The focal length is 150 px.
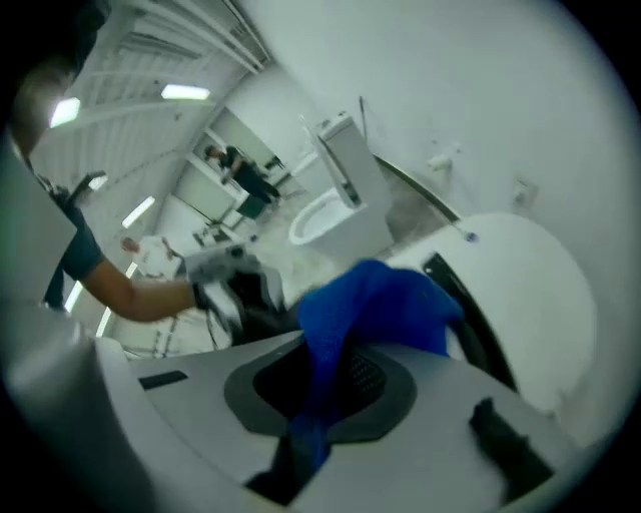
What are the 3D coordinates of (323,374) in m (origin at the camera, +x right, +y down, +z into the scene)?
(0.000, 0.078, 0.084)

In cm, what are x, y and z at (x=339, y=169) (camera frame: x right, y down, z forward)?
(6.0, -32.7, 52.9)

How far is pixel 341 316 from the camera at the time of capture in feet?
0.284

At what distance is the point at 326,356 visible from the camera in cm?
8.4

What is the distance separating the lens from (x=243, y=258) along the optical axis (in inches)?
7.76

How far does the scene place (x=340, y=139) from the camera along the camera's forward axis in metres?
0.434

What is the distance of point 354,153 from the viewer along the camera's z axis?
47.4cm

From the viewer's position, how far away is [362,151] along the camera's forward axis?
0.470m

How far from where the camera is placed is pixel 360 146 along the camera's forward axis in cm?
45.6

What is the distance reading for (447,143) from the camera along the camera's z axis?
0.392 meters

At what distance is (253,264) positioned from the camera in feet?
0.647
